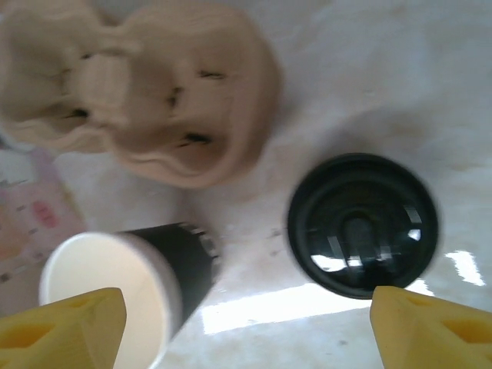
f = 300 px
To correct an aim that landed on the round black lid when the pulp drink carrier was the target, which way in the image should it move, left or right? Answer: left
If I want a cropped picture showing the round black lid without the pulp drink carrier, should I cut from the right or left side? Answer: left
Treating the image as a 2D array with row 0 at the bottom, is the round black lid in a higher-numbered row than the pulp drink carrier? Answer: no
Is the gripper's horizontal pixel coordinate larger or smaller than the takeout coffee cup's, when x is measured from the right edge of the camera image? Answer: smaller
